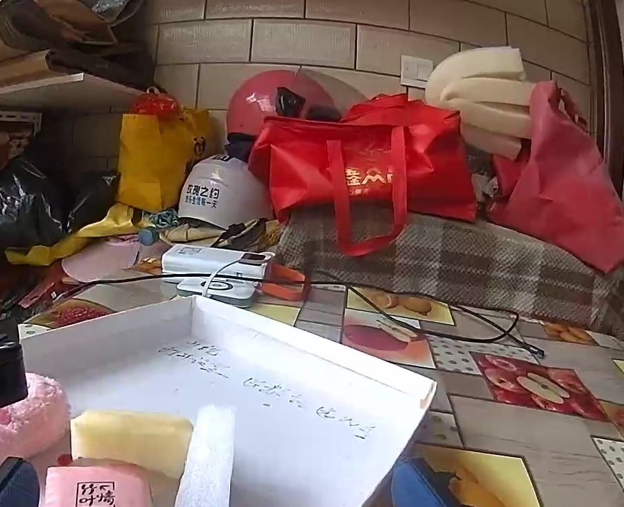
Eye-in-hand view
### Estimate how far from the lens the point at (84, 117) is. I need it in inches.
42.5

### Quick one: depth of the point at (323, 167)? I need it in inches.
29.1

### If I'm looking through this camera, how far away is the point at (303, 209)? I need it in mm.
770

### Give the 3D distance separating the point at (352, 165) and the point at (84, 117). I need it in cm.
83.6

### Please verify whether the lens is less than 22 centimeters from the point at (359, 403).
no

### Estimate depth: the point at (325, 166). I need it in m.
0.739

